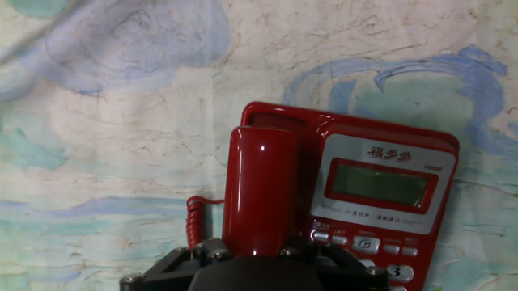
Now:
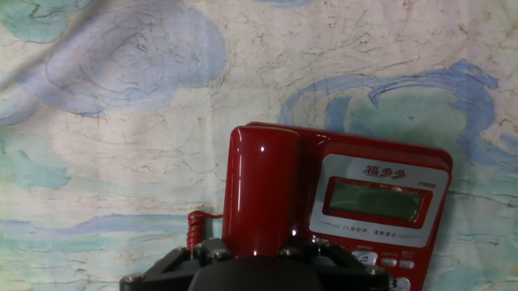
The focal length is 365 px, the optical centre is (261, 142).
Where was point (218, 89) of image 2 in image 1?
[221, 69]
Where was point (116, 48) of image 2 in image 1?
[118, 25]
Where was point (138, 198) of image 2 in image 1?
[136, 180]
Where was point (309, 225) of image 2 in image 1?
[310, 208]
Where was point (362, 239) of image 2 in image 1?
[364, 224]
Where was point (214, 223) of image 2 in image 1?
[214, 208]
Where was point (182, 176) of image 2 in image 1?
[181, 158]
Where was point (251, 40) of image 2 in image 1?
[255, 19]
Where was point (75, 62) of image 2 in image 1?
[75, 38]
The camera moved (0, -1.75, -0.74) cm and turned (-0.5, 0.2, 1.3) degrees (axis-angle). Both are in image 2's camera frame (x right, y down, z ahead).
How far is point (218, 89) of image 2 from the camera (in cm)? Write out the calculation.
In image 1: (221, 69)
Lens distortion: small
Without the rotation = (221, 69) rotated by (0.5, -0.2, -1.3) degrees = (218, 67)
Parallax in y = 67 - 89 = -22 px
Pixels from centre = 67 - 142 = -75 px
Depth = (focal length * move down - pixels from centre * move ahead) / parallax = (365 * (-1.75) - (-75) * (-0.74)) / (-22) = (-638.75 - 55.5) / (-22) = -694.25 / (-22) = 31.6 cm
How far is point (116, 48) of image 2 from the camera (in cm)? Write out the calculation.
In image 1: (118, 25)
Lens distortion: small
Without the rotation = (118, 25) rotated by (0.5, -0.2, -1.3) degrees = (113, 25)
Parallax in y = 25 - 48 = -23 px
Pixels from centre = 25 - 142 = -117 px
Depth = (focal length * move down - pixels from centre * move ahead) / parallax = (365 * (-1.75) - (-117) * (-0.74)) / (-23) = (-638.75 - 86.58) / (-23) = -725.33 / (-23) = 31.5 cm
